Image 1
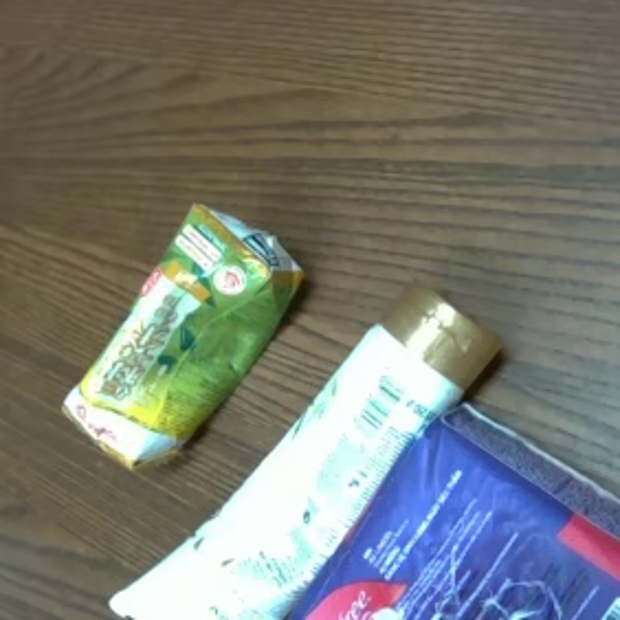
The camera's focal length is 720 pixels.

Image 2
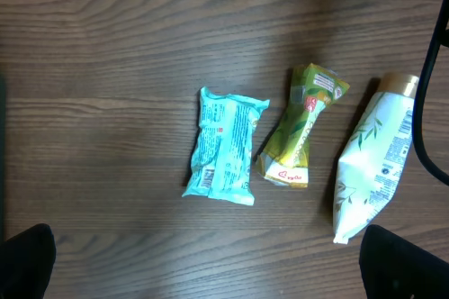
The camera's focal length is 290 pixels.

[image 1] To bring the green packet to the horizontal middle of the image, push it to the right.
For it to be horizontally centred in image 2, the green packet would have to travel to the left.
